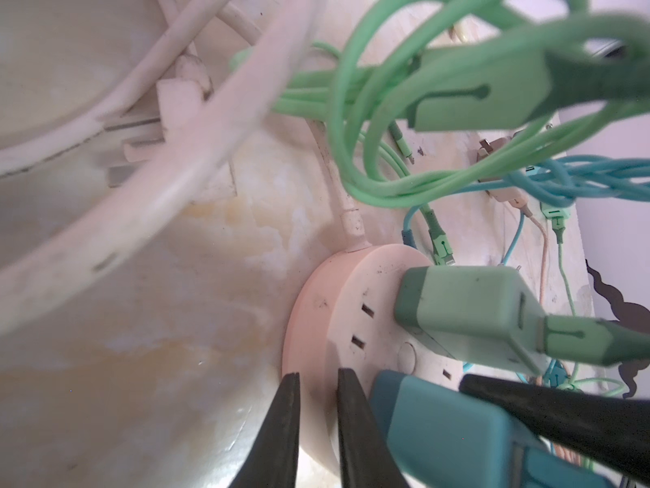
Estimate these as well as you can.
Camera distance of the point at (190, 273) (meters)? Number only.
0.099
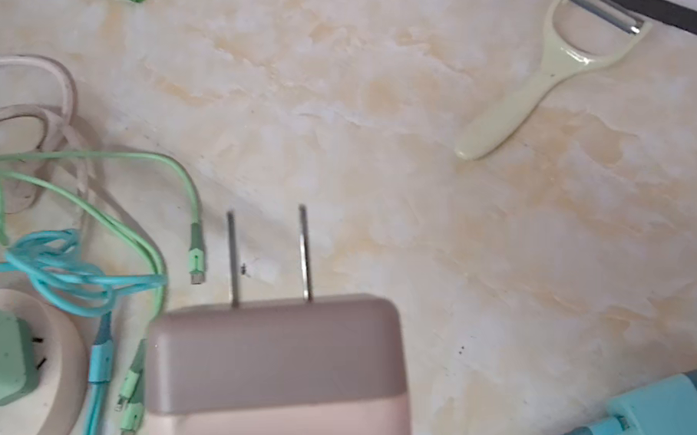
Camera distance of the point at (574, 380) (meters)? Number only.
0.288
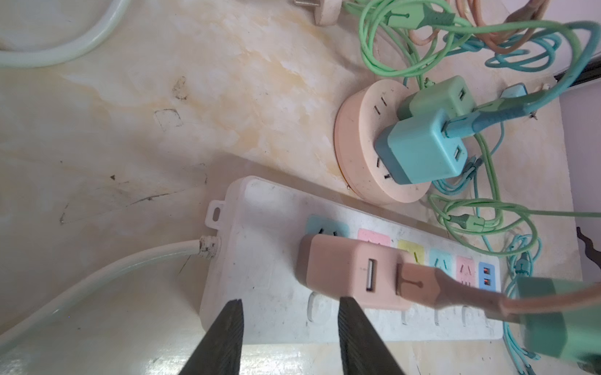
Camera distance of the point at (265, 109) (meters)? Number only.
0.174
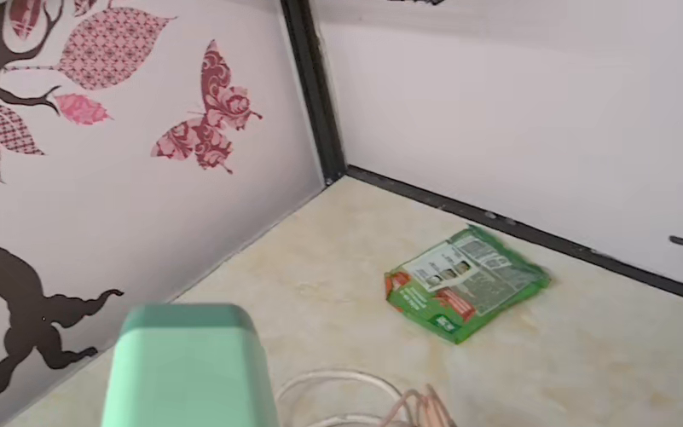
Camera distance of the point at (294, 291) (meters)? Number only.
0.747
